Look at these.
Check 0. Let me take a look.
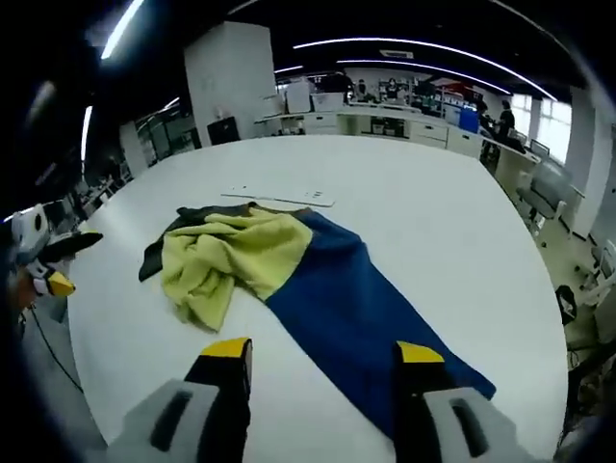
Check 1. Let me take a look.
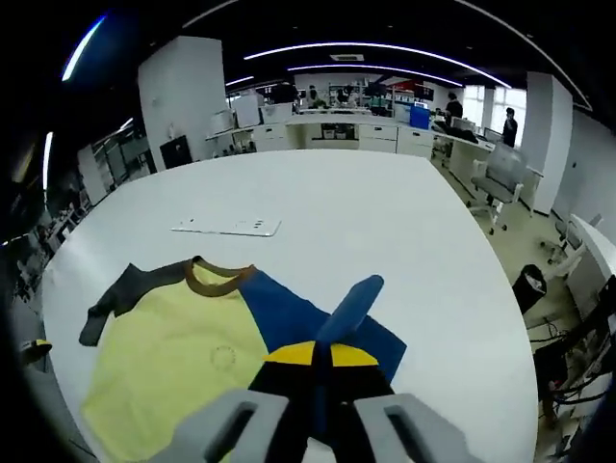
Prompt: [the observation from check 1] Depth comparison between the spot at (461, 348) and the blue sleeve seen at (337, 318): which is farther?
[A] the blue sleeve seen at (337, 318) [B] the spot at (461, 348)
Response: [B] the spot at (461, 348)

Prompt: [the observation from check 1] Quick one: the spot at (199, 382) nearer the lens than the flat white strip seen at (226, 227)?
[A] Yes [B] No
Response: [A] Yes

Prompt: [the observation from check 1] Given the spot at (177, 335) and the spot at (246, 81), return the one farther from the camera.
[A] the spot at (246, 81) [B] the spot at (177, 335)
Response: [A] the spot at (246, 81)

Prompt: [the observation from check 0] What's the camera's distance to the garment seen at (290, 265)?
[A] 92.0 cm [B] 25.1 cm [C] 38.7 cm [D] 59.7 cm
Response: [B] 25.1 cm

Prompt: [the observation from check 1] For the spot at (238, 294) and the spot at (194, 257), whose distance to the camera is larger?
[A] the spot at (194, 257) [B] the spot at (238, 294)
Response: [A] the spot at (194, 257)

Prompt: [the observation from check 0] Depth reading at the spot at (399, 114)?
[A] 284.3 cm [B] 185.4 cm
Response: [B] 185.4 cm

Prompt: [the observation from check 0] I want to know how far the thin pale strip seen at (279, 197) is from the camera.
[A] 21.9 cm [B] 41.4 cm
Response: [B] 41.4 cm

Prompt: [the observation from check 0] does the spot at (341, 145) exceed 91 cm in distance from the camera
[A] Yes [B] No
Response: [B] No

